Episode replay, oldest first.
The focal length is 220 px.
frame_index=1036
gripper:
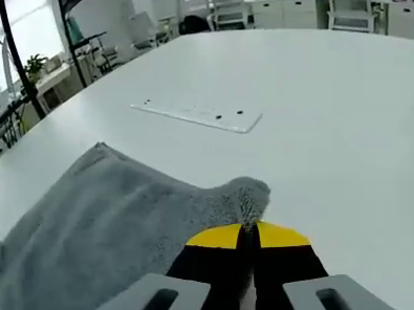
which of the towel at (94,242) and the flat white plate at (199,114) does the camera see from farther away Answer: the flat white plate
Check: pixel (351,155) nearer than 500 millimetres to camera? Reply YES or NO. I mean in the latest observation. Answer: YES
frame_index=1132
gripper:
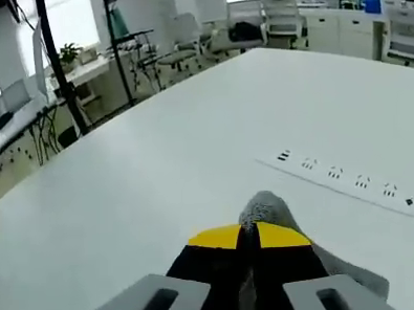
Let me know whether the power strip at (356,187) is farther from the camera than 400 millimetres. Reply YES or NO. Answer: NO
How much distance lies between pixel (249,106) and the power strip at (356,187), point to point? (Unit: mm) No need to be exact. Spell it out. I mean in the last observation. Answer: three hundred one millimetres
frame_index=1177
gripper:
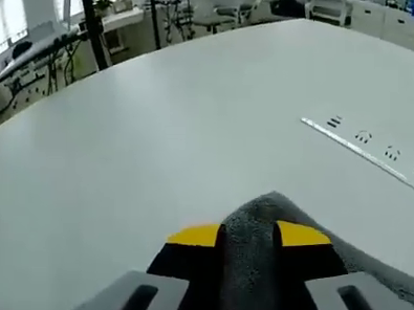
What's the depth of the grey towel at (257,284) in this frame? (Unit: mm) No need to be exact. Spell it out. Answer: one hundred fifteen millimetres
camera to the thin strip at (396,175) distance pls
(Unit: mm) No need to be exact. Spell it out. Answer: one hundred sixty-five millimetres
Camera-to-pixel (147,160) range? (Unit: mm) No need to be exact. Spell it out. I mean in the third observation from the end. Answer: three hundred eight millimetres
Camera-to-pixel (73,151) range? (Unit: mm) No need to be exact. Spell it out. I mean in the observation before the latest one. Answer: five hundred seventeen millimetres
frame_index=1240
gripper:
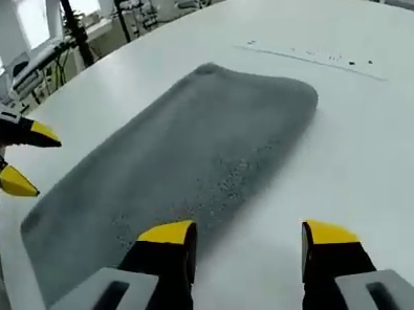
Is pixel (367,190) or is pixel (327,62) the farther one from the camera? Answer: pixel (327,62)
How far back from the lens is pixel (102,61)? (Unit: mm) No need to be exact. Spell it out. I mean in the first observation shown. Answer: two thousand one hundred forty-seven millimetres
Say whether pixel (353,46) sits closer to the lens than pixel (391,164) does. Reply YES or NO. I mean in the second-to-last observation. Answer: NO
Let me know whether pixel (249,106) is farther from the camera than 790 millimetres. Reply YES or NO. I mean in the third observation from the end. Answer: NO
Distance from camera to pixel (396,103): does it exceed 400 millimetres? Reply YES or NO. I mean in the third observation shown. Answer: NO
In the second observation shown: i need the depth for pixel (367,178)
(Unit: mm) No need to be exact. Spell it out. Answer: two hundred forty-five millimetres
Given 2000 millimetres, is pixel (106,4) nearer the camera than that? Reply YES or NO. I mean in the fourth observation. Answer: NO
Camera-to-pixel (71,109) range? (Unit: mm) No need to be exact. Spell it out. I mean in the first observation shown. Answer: six hundred twelve millimetres
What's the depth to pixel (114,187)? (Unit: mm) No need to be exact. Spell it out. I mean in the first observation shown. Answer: two hundred sixty-six millimetres
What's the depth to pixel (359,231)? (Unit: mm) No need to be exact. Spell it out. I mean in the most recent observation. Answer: one hundred twenty-seven millimetres
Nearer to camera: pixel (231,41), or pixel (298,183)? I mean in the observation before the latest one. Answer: pixel (298,183)
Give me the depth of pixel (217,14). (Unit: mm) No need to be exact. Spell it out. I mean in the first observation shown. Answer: two thousand four hundred fourteen millimetres
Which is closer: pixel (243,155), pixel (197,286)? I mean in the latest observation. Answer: pixel (197,286)
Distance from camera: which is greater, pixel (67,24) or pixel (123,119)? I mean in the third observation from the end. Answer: pixel (67,24)
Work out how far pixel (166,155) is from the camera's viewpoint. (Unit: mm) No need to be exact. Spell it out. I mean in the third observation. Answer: two hundred forty millimetres
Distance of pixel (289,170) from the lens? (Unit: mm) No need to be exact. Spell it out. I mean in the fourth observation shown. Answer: one hundred eighty-one millimetres
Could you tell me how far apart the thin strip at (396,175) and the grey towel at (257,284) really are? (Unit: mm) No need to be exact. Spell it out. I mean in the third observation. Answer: one hundred seventy-seven millimetres
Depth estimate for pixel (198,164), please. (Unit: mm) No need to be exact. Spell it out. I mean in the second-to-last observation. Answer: two hundred twenty-five millimetres
